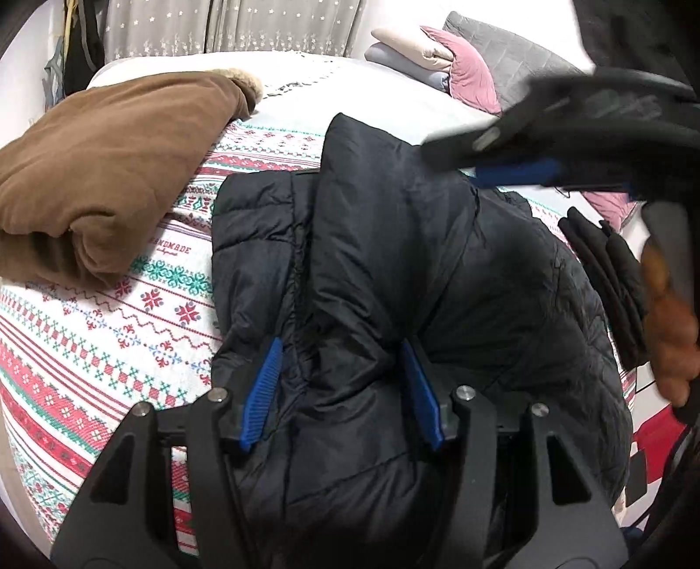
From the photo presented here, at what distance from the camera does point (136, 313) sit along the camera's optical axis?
0.138m

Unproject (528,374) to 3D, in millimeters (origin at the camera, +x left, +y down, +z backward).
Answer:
(-95, 49, -105)

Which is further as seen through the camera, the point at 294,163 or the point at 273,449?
the point at 294,163

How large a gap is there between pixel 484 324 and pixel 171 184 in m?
0.229

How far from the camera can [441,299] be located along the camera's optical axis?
0.122 m

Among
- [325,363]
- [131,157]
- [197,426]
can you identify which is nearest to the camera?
[197,426]

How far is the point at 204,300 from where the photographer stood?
0.162 meters

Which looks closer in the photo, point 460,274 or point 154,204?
point 460,274

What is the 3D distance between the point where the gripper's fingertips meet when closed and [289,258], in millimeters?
50

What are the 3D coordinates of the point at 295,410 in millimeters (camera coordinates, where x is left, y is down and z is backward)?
(19, 55, -102)

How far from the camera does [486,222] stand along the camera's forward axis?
13.2 cm

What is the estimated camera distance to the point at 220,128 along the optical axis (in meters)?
0.263

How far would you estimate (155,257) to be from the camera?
0.549 feet

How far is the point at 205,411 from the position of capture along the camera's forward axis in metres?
0.062

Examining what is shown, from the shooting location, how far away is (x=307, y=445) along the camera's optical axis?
0.088 meters

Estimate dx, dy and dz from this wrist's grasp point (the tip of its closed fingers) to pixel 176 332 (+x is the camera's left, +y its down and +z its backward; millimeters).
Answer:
(100, -1, -11)

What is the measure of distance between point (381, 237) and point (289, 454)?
0.103 metres

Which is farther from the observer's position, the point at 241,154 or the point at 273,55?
the point at 273,55

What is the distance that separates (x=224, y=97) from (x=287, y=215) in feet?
0.830

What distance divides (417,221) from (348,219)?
0.115 ft

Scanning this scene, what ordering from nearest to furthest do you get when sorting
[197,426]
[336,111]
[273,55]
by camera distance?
1. [197,426]
2. [336,111]
3. [273,55]

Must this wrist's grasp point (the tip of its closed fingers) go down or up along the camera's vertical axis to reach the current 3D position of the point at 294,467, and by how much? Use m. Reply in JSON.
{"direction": "down", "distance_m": 0.036}

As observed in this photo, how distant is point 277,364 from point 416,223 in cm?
9.2

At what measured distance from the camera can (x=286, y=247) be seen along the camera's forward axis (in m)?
0.132

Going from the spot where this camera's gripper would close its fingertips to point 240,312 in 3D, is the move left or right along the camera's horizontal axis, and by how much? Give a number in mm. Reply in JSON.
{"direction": "left", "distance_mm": 45}

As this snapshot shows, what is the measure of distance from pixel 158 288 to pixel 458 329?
18.5cm

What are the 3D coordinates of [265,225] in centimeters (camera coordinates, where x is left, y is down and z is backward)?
(3.9, -2.7, -13.6)
